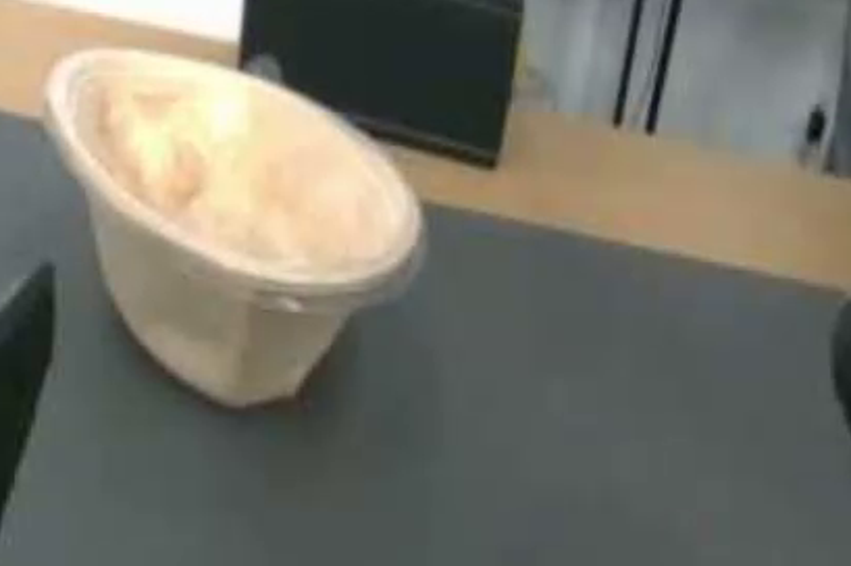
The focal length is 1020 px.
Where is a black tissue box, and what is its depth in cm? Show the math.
Position in the image: (402, 44)
Opposite edges: (244, 3), (513, 73)
Apparent size = √((513 − 244)² + (73 − 3)²) = 278 px
Real size ≈ 19.7 cm
Depth = focal length × real size ÷ apparent size = 1020 × 19.7 ÷ 278 = 72.3 cm
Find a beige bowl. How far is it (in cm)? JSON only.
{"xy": [250, 217], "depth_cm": 49.7}
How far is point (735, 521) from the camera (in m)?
0.428
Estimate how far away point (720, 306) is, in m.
0.609
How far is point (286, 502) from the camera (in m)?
0.381
